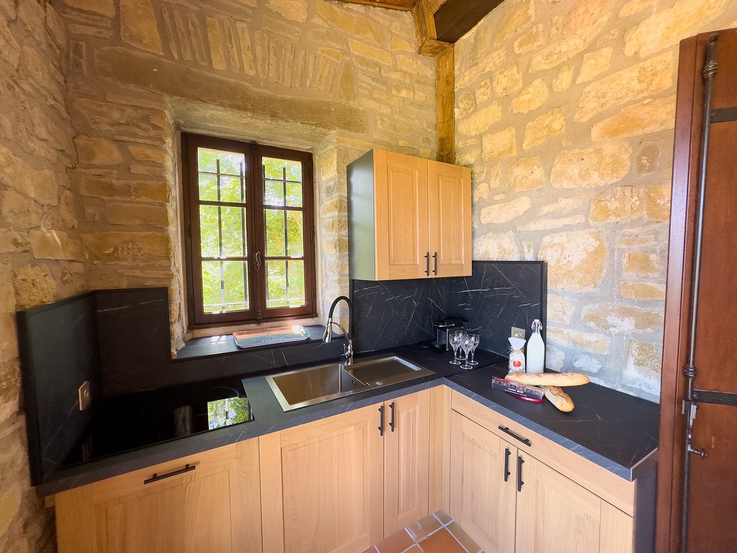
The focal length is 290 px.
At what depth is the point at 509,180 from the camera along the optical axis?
5.85 ft

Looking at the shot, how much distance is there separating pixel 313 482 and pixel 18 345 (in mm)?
1084

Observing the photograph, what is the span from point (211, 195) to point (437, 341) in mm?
1711

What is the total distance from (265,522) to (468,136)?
2376 millimetres

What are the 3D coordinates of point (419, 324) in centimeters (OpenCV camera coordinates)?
(37, 35, 213)

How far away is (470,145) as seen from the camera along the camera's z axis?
2.02 metres

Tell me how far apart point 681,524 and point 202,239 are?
2338 millimetres

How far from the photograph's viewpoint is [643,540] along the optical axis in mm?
949

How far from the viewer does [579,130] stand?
1.45 metres

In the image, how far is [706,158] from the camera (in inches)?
32.5

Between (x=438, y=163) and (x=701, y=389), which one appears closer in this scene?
(x=701, y=389)

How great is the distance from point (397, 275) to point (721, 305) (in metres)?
1.19

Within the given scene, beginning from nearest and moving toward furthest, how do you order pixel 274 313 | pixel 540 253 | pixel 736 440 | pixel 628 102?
pixel 736 440, pixel 628 102, pixel 540 253, pixel 274 313

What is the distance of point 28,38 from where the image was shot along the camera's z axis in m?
0.97

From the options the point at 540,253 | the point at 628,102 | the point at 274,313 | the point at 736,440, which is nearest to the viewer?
the point at 736,440

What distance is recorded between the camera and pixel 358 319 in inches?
75.4

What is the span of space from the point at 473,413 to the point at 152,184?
187 cm

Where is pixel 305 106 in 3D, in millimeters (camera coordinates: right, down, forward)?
(-360, -976, 1691)

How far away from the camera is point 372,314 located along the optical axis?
196 centimetres

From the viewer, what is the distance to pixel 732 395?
0.84 m

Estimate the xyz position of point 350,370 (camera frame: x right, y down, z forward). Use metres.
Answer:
(-0.11, 0.55, 1.73)

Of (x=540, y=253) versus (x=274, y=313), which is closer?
(x=540, y=253)
